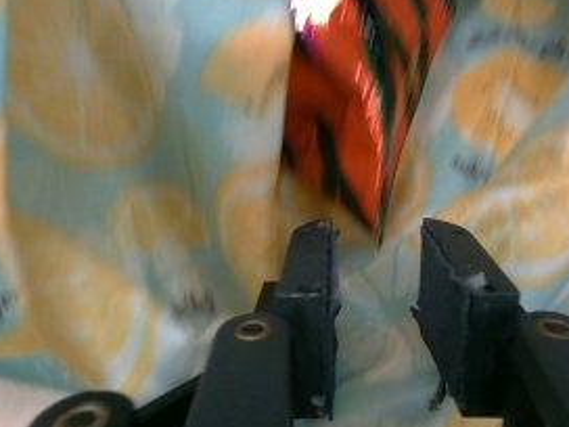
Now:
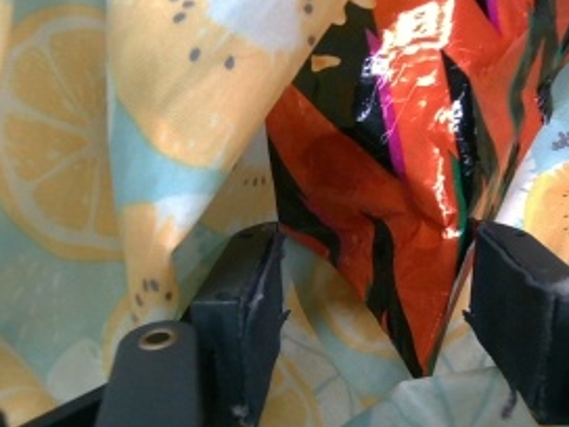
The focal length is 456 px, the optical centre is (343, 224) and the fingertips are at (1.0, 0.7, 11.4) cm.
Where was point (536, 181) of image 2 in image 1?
[457, 81]
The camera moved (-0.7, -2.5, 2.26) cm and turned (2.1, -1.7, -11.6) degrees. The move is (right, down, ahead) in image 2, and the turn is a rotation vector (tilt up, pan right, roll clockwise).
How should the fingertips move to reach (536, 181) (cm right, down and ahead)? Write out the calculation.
In image 1: (457, 81)
Lens distortion: small
Without the rotation = (457, 81) rotated by (-2.1, 1.7, 11.6) degrees = (495, 125)
Shift in y = 125 - 181 = -56 px
Pixels from centre = 125 - 224 = -99 px
Depth = (focal length × move down - pixels from centre × move ahead) / shift = (456 × (-2.5) - (-99) × 2.26) / (-56) = (-1140 - (-223.74)) / (-56) = -916.26 / (-56) = 16.4 cm
Right of the camera = (x - centre x) × depth / focal length = (536 - 343) × 16.4 / 456 = 6.9 cm
Down from the camera = (y - centre y) × depth / focal length = (181 - 224) × 16.4 / 456 = -1.5 cm
Offset = (right, down, depth) - fingertips = (6.9, -1.5, 16.4) - (1.0, 0.7, 11.4) = (5.9, -2.2, 5.0) cm
Between the fingers? no
